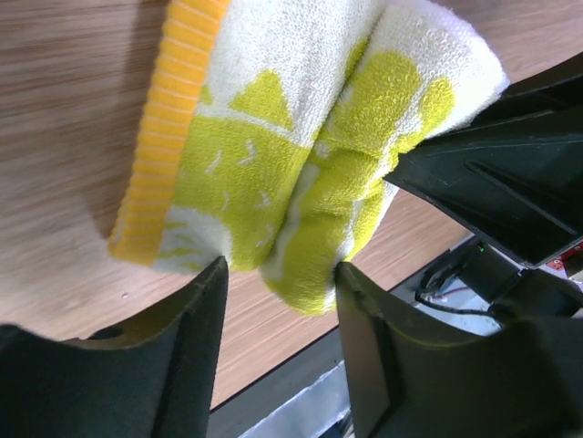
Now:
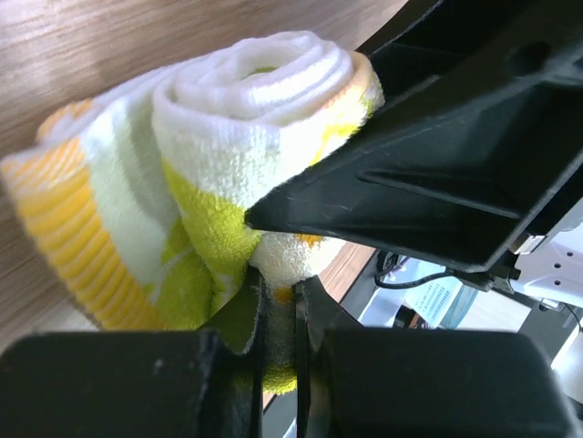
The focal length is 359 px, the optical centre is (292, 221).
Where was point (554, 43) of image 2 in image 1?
out of view
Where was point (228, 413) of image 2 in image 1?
on the gripper
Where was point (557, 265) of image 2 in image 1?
out of view
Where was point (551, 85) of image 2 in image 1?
out of view
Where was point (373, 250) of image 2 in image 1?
[419, 266]
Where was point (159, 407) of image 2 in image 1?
on the gripper
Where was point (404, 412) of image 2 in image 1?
on the gripper
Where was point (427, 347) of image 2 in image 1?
on the gripper
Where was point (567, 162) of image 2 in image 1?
out of view
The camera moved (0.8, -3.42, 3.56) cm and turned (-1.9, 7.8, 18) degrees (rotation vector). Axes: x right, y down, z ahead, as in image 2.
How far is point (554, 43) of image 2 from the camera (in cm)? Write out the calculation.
In image 1: out of view, so can't triangulate
Depth by eye ~ 7.4 cm
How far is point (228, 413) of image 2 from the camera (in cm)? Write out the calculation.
In image 1: it moves with the camera, so can't triangulate
Depth by eye ~ 3.8 cm
